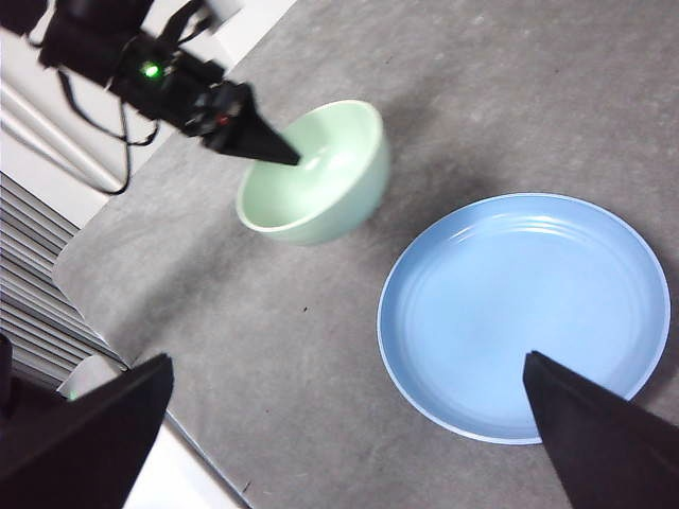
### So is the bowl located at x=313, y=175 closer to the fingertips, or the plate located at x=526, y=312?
the plate

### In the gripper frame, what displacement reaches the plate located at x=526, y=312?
right: 132 mm / down: 97 mm / forward: 211 mm

